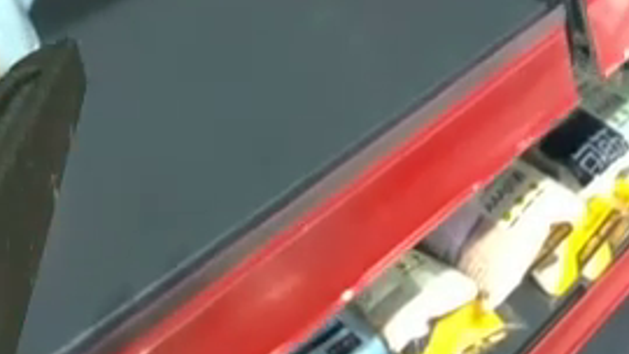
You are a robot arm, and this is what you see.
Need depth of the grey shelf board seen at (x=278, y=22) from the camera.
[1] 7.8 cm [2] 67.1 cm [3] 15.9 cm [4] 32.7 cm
[4] 32.7 cm
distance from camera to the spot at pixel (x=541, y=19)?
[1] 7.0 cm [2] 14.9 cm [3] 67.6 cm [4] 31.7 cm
[4] 31.7 cm
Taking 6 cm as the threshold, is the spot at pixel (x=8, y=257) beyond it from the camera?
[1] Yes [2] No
[1] Yes
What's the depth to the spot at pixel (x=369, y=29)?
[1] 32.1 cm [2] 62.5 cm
[1] 32.1 cm
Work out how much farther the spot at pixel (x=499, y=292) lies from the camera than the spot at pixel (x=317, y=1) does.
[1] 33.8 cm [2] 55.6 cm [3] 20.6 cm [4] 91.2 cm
[1] 33.8 cm
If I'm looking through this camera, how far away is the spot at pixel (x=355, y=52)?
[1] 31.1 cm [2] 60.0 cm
[1] 31.1 cm
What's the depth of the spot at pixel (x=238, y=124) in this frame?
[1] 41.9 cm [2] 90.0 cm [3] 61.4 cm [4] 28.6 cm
[4] 28.6 cm
